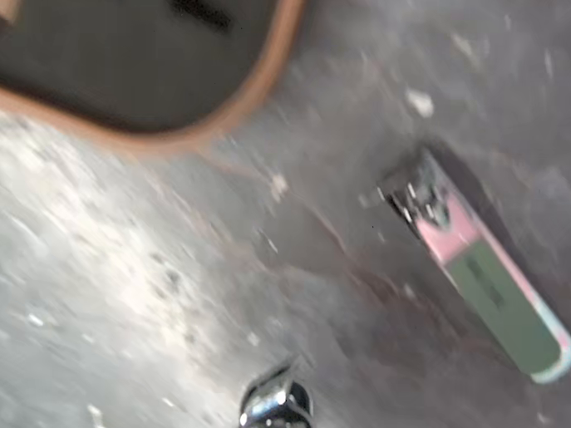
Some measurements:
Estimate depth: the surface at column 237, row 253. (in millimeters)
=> Maybe 128 mm.
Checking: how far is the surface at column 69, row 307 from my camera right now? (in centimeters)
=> It's 13.3 cm away.
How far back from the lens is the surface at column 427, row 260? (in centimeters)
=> Around 12.6 cm.
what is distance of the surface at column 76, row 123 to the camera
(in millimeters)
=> It's about 106 mm away.
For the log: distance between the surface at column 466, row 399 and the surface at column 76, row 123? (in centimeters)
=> approx 10.3 cm
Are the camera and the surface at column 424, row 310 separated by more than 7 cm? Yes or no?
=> yes
